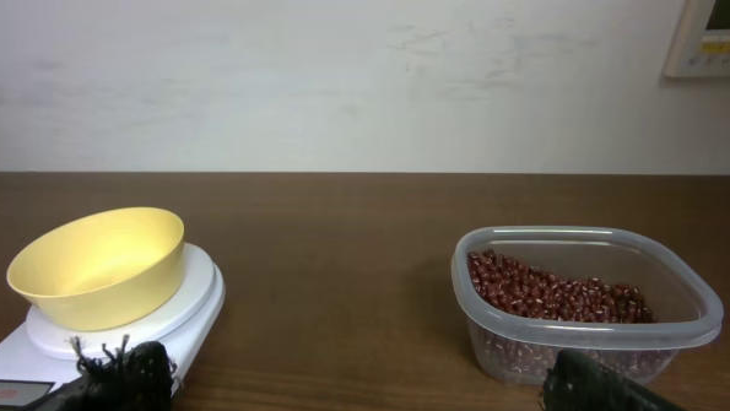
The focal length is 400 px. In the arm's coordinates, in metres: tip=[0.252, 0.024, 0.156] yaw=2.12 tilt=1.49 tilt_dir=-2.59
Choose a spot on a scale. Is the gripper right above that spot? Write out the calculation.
Scale: pixel (27, 367)
Spot straight below the gripper: below the picture
Error right in the picture ≈ -0.248 m
Error up in the picture ≈ 0.127 m
Picture right, in the arm's axes = (cos(yaw), sin(yaw)) = (cos(2.12), sin(2.12)) = (-0.522, 0.853)
Picture up, in the arm's axes = (-sin(yaw), cos(yaw)) = (-0.853, -0.522)
Move = error right × picture right + error up × picture up = -0.248 × (-0.522, 0.853) + 0.127 × (-0.853, -0.522) = (0.021, -0.278) m
Target = tip + move = (0.252, 0.024) + (0.021, -0.278) = (0.273, -0.254) m
Length of the move = √(0.021² + (-0.278)²) = 0.279 m
Lined up (within 0.02 m)? 0.279 ≥ 0.02, so no
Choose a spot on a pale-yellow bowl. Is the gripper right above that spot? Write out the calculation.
Pale-yellow bowl: pixel (98, 271)
Spot straight below the gripper: below the picture
Error right in the picture ≈ -0.237 m
Error up in the picture ≈ 0.211 m
Picture right, in the arm's axes = (cos(yaw), sin(yaw)) = (cos(2.12), sin(2.12)) = (-0.522, 0.853)
Picture up, in the arm's axes = (-sin(yaw), cos(yaw)) = (-0.853, -0.522)
Move = error right × picture right + error up × picture up = -0.237 × (-0.522, 0.853) + 0.211 × (-0.853, -0.522) = (-0.056, -0.312) m
Target = tip + move = (0.252, 0.024) + (-0.056, -0.312) = (0.196, -0.288) m
Length of the move = √((-0.056)² + (-0.312)²) = 0.317 m
Lined up (within 0.02 m)? 0.317 ≥ 0.02, so no
